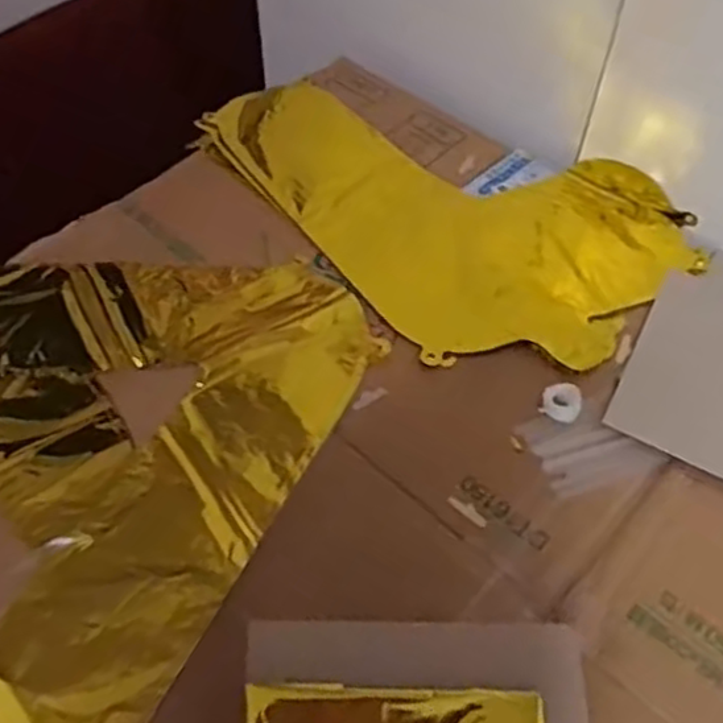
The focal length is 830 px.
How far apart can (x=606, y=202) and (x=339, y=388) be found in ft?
0.985

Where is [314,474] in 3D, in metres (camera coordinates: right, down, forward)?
(-0.032, 0.075, 0.558)

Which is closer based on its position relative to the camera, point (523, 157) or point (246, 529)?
point (246, 529)

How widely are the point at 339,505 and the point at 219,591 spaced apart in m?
0.092

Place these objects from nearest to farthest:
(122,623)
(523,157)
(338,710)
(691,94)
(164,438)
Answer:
1. (338,710)
2. (122,623)
3. (164,438)
4. (691,94)
5. (523,157)

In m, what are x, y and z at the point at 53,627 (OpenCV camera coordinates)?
(-0.186, 0.160, 0.500)

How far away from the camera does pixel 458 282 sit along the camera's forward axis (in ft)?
2.150

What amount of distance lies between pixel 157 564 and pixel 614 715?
0.281 m

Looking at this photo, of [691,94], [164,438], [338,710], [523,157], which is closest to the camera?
[338,710]

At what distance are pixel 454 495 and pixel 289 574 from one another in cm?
12.1

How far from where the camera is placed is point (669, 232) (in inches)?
27.25

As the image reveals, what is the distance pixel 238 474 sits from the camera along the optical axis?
22.23 inches

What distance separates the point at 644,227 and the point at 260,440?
0.369 metres

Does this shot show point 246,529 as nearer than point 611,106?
Yes

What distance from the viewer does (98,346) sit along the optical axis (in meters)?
0.621

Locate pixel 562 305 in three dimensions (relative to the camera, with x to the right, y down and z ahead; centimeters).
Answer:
(15.4, -4.4, 64.4)

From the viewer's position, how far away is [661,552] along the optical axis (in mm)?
538

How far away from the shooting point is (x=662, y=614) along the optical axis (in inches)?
20.40

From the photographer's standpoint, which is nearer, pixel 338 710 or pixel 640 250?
pixel 338 710

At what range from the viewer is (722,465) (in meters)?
0.571

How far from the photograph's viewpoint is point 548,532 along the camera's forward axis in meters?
0.545

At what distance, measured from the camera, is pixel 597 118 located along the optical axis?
0.675 meters

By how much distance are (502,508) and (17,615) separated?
31.3 cm
